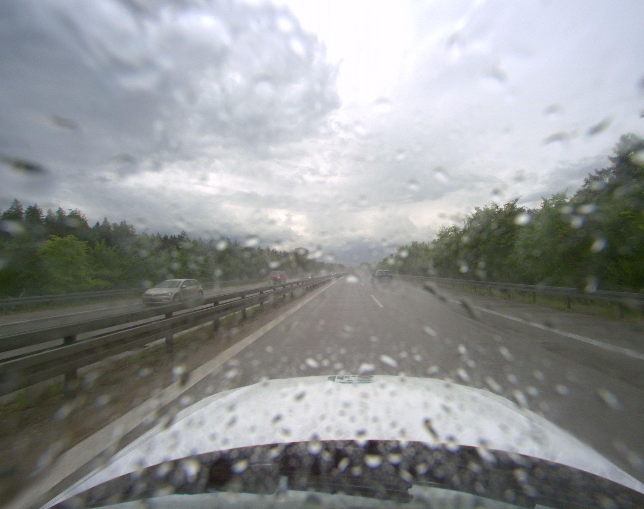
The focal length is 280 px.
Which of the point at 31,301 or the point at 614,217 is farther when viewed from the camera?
the point at 31,301

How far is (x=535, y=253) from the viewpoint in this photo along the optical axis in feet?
48.1

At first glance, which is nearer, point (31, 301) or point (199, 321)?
point (199, 321)

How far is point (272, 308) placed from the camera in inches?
486

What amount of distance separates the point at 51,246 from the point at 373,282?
2321 centimetres

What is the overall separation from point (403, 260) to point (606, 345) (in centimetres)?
4737

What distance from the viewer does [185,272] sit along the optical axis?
34.7 metres

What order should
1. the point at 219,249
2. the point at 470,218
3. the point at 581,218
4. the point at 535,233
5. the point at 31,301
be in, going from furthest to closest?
the point at 219,249 > the point at 470,218 > the point at 31,301 > the point at 535,233 > the point at 581,218

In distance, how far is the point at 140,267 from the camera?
2773 cm

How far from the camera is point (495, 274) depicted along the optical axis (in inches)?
837

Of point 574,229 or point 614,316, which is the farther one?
point 574,229

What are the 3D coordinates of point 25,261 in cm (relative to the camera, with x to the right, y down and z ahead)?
(-1738, 46, 1845)

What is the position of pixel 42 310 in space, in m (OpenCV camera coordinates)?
(-13.97, 2.87, 15.55)

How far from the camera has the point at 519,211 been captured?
19640 mm

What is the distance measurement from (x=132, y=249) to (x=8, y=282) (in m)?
12.0

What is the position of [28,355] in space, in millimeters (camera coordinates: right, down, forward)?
(-3600, 1242, 3795)

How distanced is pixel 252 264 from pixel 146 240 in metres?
24.6

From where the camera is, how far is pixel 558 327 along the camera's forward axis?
20.7 feet

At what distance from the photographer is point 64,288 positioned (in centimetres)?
2034

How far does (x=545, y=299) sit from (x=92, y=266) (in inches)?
1178

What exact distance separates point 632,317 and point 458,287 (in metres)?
13.2

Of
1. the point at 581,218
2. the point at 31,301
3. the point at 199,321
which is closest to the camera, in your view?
the point at 199,321

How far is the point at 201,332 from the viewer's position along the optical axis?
796 cm
